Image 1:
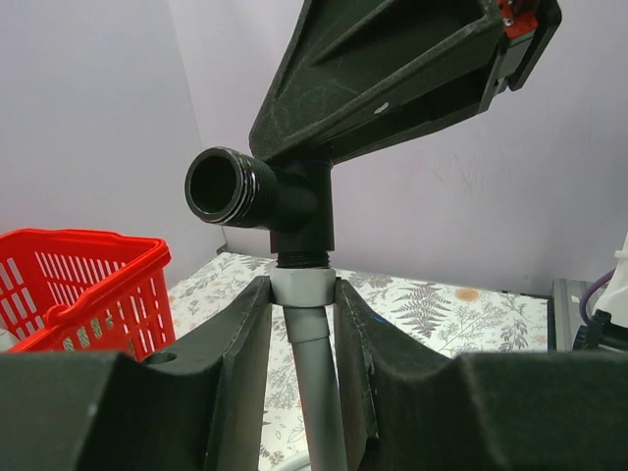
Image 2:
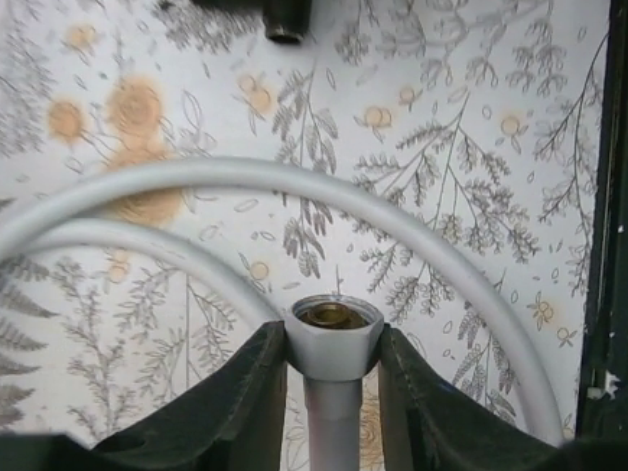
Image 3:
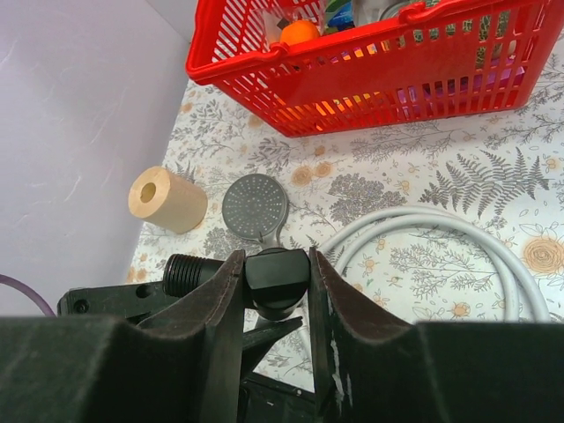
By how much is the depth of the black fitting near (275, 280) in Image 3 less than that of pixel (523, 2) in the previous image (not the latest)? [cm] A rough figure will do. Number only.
16

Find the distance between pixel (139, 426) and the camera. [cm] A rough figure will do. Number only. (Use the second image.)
8

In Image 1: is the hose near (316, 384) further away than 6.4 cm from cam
yes

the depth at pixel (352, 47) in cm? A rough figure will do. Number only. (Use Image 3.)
37

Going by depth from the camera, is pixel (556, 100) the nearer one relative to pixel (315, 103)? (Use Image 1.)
no

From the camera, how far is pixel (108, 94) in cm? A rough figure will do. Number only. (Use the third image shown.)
74

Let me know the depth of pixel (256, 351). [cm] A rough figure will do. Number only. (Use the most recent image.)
21

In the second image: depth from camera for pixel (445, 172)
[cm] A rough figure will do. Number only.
29

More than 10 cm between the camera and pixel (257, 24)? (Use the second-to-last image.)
yes

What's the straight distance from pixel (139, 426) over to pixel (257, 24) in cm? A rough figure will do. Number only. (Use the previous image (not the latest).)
26

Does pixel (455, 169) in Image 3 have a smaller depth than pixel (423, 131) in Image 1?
no

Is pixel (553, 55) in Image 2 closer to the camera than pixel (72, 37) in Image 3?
yes

